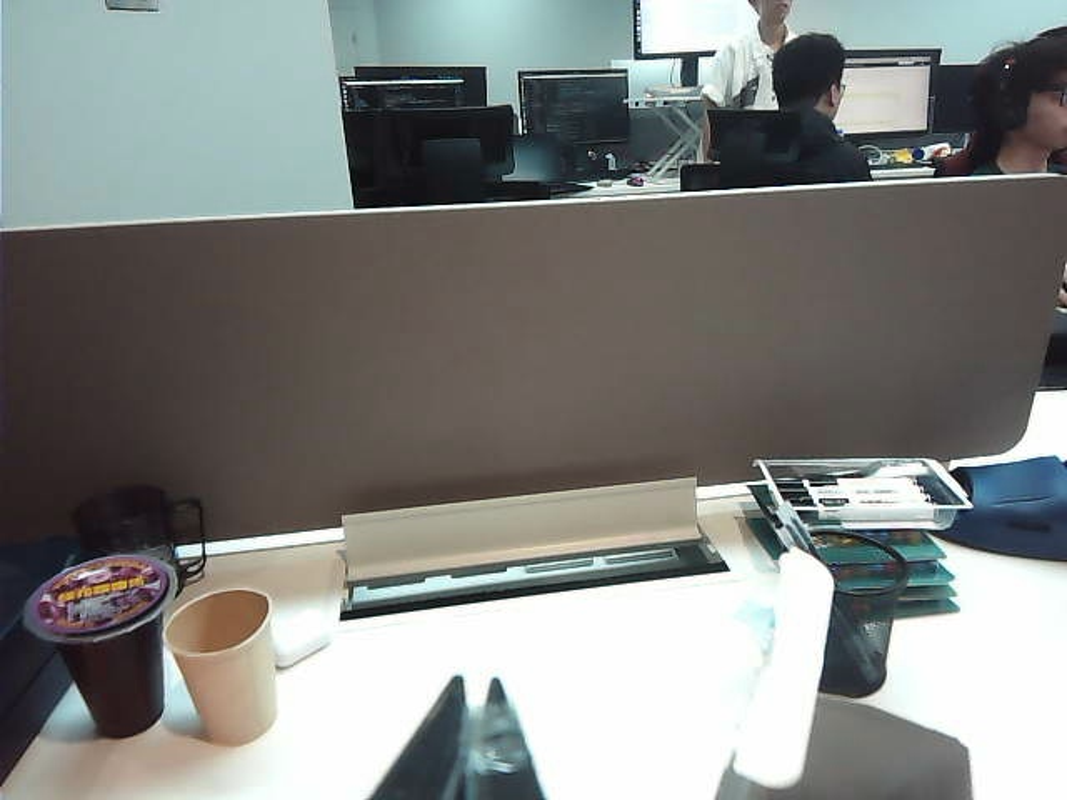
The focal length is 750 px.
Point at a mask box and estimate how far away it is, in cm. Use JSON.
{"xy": [782, 669], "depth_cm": 26.9}
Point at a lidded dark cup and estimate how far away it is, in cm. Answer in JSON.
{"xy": [109, 640], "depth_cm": 51.2}
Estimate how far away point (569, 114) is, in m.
3.610
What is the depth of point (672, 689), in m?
0.595
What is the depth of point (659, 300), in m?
0.750
